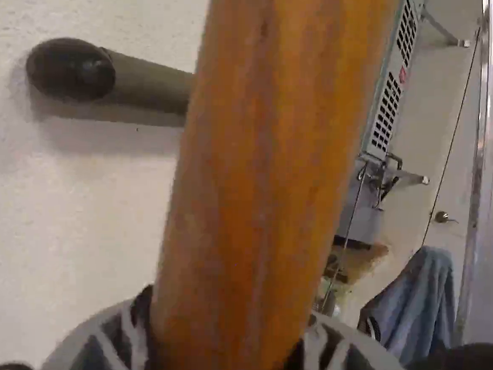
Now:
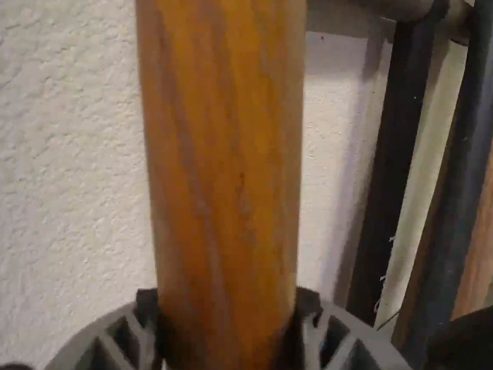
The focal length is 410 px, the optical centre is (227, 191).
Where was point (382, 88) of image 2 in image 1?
hidden
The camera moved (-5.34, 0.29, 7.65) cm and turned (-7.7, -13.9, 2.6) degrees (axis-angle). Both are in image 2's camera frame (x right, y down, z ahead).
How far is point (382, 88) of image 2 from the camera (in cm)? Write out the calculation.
Same point in image 1: hidden, so can't triangulate
Estimated depth ≈ 33.7 cm
